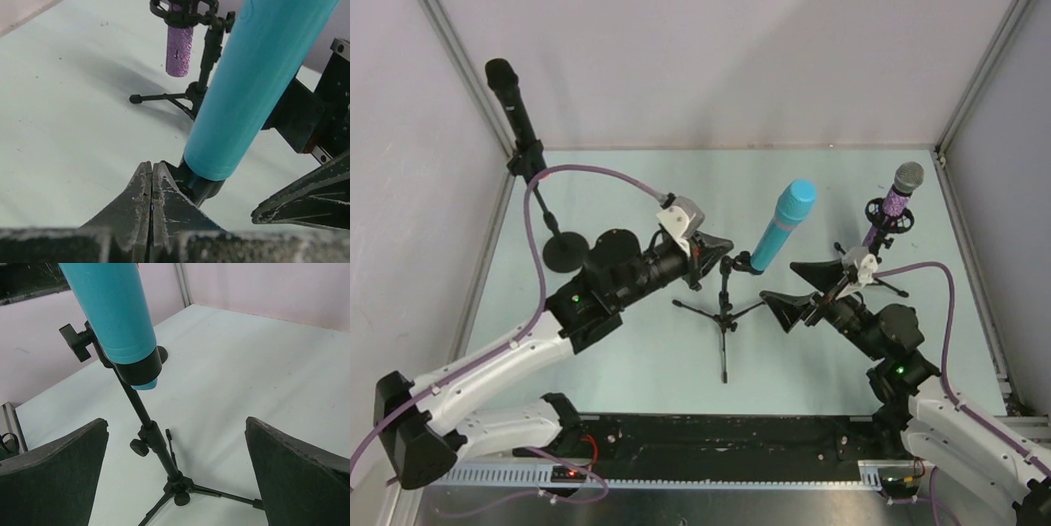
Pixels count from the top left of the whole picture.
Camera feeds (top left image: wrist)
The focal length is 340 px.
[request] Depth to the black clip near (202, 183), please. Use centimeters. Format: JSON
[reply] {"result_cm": 17.6}
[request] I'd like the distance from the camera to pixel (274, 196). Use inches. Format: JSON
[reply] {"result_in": 8.5}
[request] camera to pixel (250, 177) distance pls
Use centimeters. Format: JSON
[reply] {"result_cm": 52.0}
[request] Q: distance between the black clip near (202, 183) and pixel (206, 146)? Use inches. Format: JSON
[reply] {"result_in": 0.9}
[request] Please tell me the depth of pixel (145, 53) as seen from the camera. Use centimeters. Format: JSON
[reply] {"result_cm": 66.7}
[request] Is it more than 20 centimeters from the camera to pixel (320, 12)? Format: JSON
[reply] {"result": false}
